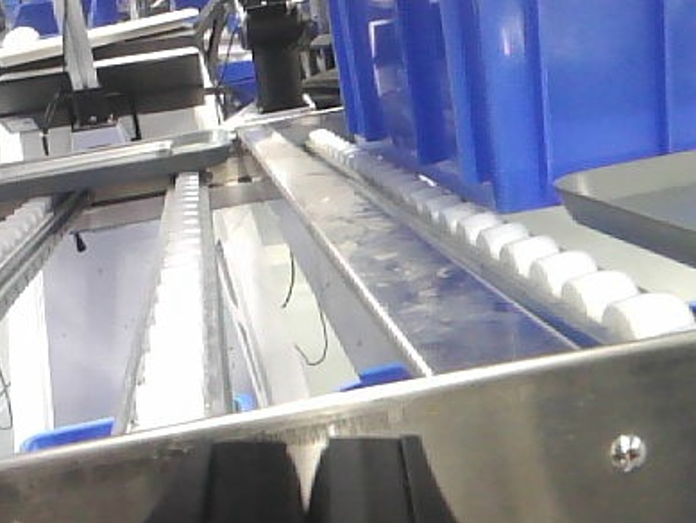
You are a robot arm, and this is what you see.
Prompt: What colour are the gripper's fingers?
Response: The gripper's fingers are black.

Prompt: Can you tell if pixel 38,316 is closer to the camera than pixel 580,385? Write 1 for yes and 0 for no.
Response: 0

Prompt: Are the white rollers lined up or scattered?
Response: The white rollers are lined up in a row.

Prompt: The metal rail at pixel 612,459 — depth?
Response: 21.1 cm

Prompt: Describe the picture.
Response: A gripper's dark fingers point towards a metal frame with rows of white rollers, with a big blue plastic container and grey trays around it.

